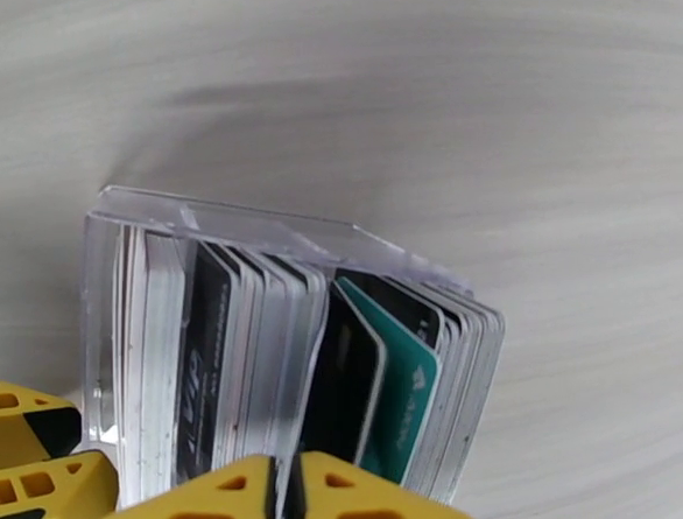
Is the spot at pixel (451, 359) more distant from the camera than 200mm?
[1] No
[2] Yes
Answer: 1
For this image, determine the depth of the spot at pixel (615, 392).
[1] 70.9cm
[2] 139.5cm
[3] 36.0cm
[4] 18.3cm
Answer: 4
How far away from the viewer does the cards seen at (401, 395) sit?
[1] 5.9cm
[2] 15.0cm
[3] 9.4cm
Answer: 3
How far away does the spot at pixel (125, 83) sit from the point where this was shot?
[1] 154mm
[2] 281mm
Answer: 1
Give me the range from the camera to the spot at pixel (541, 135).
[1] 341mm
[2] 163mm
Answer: 2
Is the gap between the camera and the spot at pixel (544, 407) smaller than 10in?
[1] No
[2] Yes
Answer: 2
